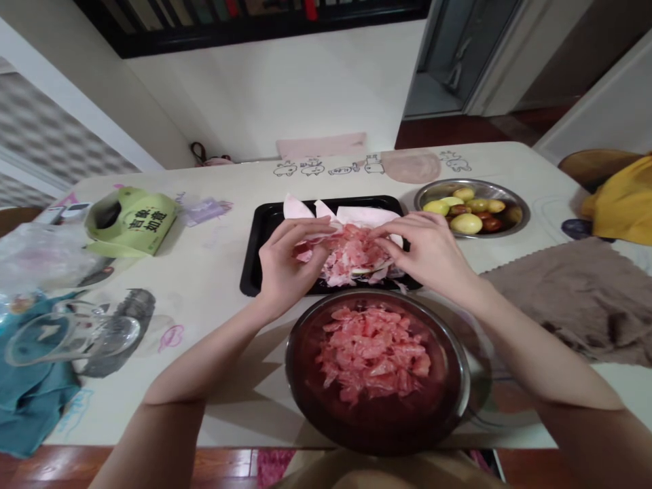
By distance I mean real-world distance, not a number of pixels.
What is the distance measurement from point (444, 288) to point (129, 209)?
2.114 ft

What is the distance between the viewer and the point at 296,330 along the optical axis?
0.290 m

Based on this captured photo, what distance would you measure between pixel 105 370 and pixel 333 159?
2.574ft

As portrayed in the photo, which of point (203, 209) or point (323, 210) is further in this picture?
point (203, 209)

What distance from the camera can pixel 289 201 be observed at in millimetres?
479

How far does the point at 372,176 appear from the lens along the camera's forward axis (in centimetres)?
58.1

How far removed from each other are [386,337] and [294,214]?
14.02 inches

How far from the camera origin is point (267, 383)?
314 millimetres

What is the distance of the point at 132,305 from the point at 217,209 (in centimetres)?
31.9

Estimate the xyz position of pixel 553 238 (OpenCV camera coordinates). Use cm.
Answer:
(45.0, -1.8, 42.8)

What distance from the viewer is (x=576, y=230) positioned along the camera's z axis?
17.26 inches

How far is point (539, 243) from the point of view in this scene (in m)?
0.422

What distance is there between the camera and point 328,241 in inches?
10.58

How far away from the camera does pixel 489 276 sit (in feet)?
1.274

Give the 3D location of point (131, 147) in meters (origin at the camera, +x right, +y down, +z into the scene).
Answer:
(-0.689, -0.458, 0.740)

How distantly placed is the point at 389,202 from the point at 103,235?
1.978 ft

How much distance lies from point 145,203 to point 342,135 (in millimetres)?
901

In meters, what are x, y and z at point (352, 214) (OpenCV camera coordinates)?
(0.055, -0.086, 0.451)

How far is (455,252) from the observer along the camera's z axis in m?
0.217
